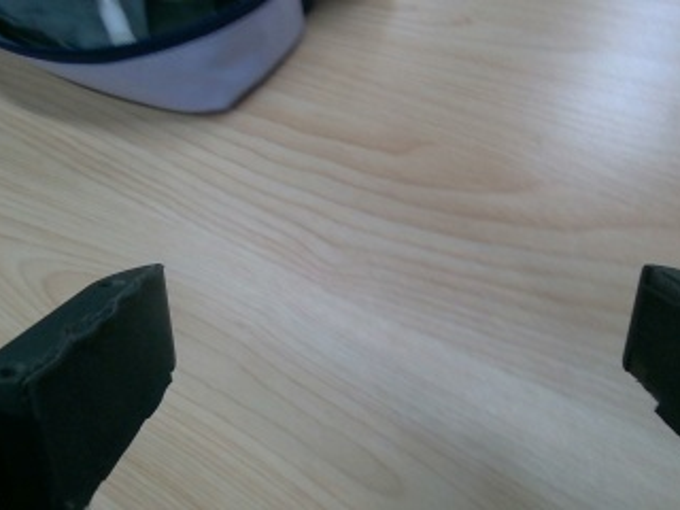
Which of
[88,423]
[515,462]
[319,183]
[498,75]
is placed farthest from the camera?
[498,75]

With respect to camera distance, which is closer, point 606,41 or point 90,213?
point 90,213

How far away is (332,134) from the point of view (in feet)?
0.702

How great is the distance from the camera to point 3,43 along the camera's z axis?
222mm

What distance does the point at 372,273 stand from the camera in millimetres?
174

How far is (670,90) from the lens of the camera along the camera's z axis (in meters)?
0.210

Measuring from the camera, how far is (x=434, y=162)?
20.0 centimetres

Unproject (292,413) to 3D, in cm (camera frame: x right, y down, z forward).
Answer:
(-1.5, 5.1, 15.0)

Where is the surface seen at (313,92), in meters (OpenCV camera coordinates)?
(-0.013, -0.081, 0.231)

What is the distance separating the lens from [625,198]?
18.0 centimetres

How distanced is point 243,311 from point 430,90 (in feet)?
0.458

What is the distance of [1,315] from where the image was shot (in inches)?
7.12

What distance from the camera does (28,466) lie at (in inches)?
2.27

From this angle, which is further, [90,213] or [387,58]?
[387,58]

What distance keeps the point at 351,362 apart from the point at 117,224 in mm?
117

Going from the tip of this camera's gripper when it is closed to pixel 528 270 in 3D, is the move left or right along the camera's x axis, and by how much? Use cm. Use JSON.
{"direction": "right", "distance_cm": 5.6}

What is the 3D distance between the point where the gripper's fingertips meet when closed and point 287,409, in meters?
0.067

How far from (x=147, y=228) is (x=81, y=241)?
2.8 cm

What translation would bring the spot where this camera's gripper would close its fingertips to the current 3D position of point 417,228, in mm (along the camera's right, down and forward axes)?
(17, -17, 71)

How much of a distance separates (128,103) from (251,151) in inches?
3.10

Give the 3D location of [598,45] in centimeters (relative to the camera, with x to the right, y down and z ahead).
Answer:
(13.4, -10.9, 23.2)

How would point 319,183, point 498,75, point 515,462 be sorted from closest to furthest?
point 515,462 < point 319,183 < point 498,75

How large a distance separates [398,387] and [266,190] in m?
0.100

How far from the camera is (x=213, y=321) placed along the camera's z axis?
170 mm

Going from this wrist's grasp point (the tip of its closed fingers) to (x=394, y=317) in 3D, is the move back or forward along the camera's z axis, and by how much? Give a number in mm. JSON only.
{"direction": "forward", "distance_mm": 52}

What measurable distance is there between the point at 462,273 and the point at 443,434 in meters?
0.058

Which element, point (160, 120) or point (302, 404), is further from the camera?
point (160, 120)
